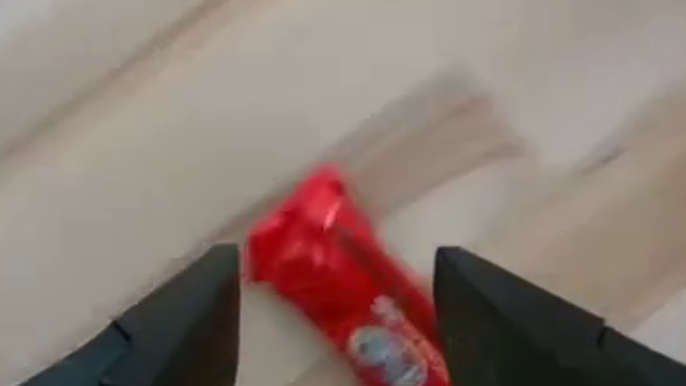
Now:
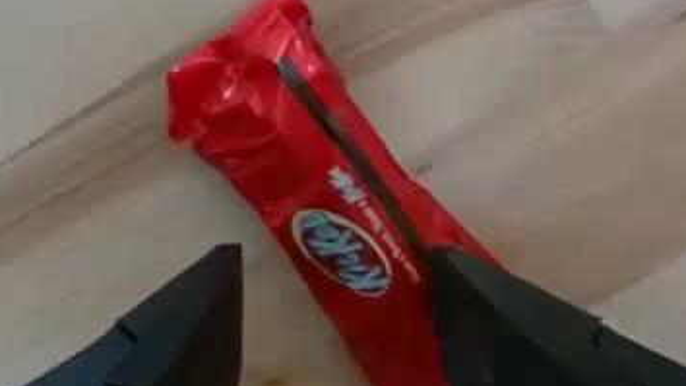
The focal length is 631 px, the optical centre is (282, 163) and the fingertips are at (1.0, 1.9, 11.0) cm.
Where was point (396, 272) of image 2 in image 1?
[431, 370]
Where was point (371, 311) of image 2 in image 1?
out of view
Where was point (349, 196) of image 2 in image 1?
[391, 316]
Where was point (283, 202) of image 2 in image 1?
[343, 324]
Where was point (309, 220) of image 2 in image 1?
[362, 336]
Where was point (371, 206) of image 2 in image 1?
[408, 322]
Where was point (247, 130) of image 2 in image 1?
[312, 274]
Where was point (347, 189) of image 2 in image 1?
[390, 311]
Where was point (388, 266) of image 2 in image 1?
[425, 364]
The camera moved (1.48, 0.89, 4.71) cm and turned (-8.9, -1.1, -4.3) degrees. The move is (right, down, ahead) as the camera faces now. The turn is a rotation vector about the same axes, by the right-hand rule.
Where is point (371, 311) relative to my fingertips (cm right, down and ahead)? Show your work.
Same point in image 1: out of view, so can't triangulate
Estimated depth ≈ 11.5 cm
Right of the camera = (x - centre x) * depth / focal length = (371 - 282) * 11.5 / 631 = 1.6 cm
Down from the camera = (y - centre y) * depth / focal length = (311 - 163) * 11.5 / 631 = 2.7 cm
Offset = (right, down, depth) - fingertips = (1.6, 2.7, 11.5) - (1.0, 1.9, 11.0) = (0.6, 0.8, 0.5) cm
Is that point where the fingertips would close? yes
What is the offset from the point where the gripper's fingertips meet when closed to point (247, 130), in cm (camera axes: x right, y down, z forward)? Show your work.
Same point in image 1: (312, 274)
Lens distortion: small
Without the rotation = (312, 274) rotated by (8.9, 1.1, 4.3) degrees = (319, 177)
Disparity in x = 319 - 247 = 72 px
Pixels from centre = 319 - 282 = 37 px
Depth = (focal length * move right - pixels from centre * move ahead) / disparity = (631 * 1.48 - 37 * 4.71) / 72 = (933.88 - 174.27) / 72 = 759.61 / 72 = 10.6 cm
Right of the camera = (x - centre x) * depth / focal length = (247 - 282) * 10.6 / 631 = -0.6 cm
Down from the camera = (y - centre y) * depth / focal length = (130 - 163) * 10.6 / 631 = -0.6 cm
Offset = (right, down, depth) - fingertips = (-0.6, -0.6, 10.6) - (1.0, 1.9, 11.0) = (-1.6, -2.5, -0.4) cm
Is that point where the fingertips would close? no
